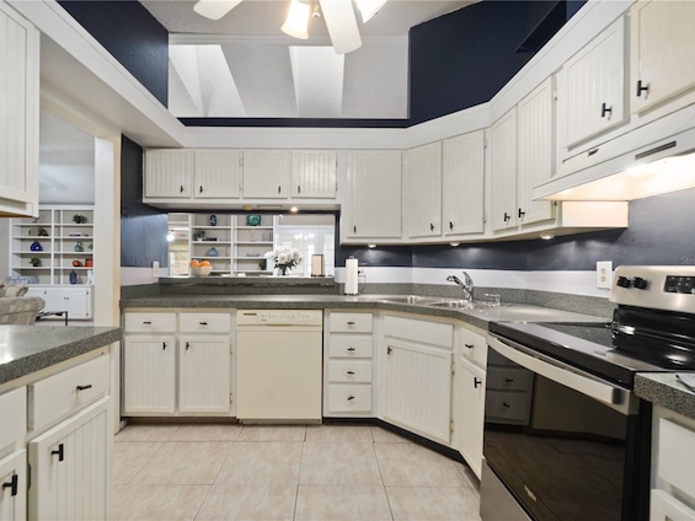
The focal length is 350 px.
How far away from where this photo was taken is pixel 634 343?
118cm

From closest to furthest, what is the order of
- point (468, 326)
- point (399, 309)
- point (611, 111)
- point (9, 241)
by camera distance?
point (611, 111) < point (468, 326) < point (399, 309) < point (9, 241)

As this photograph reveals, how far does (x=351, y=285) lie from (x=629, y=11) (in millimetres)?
2243

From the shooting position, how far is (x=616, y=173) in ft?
3.88

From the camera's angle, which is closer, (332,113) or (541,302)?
(541,302)

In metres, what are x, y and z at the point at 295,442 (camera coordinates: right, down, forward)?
(-0.35, 1.23, 2.34)

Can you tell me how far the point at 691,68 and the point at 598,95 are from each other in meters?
0.41

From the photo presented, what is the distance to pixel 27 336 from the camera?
1.11 meters

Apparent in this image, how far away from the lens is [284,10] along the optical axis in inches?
107

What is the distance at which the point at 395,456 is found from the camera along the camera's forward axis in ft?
7.26

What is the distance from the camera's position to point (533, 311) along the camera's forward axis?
6.99ft

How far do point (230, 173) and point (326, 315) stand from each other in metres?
1.41

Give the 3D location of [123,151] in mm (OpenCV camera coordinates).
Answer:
(-1680, -814, 2551)

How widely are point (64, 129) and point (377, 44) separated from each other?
15.6ft

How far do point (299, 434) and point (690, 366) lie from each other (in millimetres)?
2172

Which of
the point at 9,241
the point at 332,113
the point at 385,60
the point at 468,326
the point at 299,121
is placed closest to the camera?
the point at 468,326

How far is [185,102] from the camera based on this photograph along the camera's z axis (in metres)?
4.72

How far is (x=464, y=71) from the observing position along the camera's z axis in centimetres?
281

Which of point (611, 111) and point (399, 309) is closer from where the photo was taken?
point (611, 111)

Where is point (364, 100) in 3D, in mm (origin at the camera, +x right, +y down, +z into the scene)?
(222, -2177, 4787)

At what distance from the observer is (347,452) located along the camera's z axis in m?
2.23

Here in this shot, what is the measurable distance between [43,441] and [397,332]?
1.94 metres

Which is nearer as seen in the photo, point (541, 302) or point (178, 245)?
point (541, 302)
